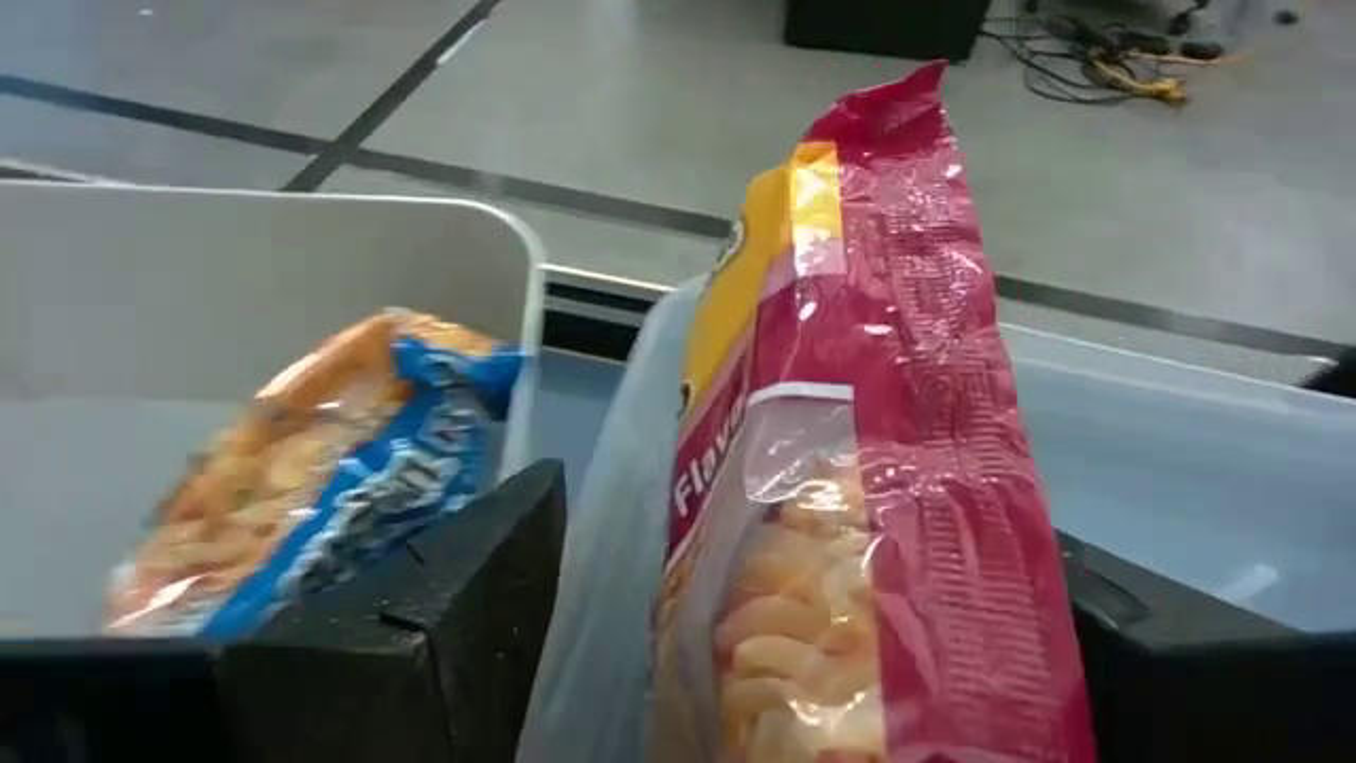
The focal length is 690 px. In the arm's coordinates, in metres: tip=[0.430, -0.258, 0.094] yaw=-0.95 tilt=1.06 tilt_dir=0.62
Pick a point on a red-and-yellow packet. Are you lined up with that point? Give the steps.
Red-and-yellow packet: at (850, 424)
Spot straight below the gripper: (741, 492)
Error right in the image: about 0.008 m
Error up in the image: about -0.012 m (as if seen from straight overhead; perspective puts the point's pixel above the landing spot)
Image right, in the arm's axes = (cos(yaw), sin(yaw)) = (cos(-0.95), sin(-0.95)) = (0.582, -0.813)
Image up, in the arm's axes = (-sin(yaw), cos(yaw)) = (0.813, 0.582)
Move = error right * image right + error up * image up = 0.008 * (0.582, -0.813) + (-0.012) * (0.813, 0.582) = (-0.005, -0.013) m
Target = tip + move = (0.430, -0.258) + (-0.005, -0.013) = (0.425, -0.271) m
Length of the move = sqrt((-0.005)^2 + (-0.013)^2) = 0.014 m
Lined up (within 0.02 m)? 0.014 < 0.02, so yes
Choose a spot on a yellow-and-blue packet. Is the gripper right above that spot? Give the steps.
Yellow-and-blue packet: at (318, 488)
Spot straight below the gripper: (741, 492)
Error right in the image: about -0.068 m
Error up in the image: about 0.002 m
Image right, in the arm's axes = (cos(yaw), sin(yaw)) = (cos(-0.95), sin(-0.95)) = (0.582, -0.813)
Image up, in the arm's axes = (-sin(yaw), cos(yaw)) = (0.813, 0.582)
Move = error right * image right + error up * image up = -0.068 * (0.582, -0.813) + 0.002 * (0.813, 0.582) = (-0.038, 0.056) m
Target = tip + move = (0.430, -0.258) + (-0.038, 0.056) = (0.392, -0.202) m
Length of the move = sqrt((-0.038)^2 + 0.056^2) = 0.068 m
Lined up (within 0.02 m)? 0.068 >= 0.02, so no
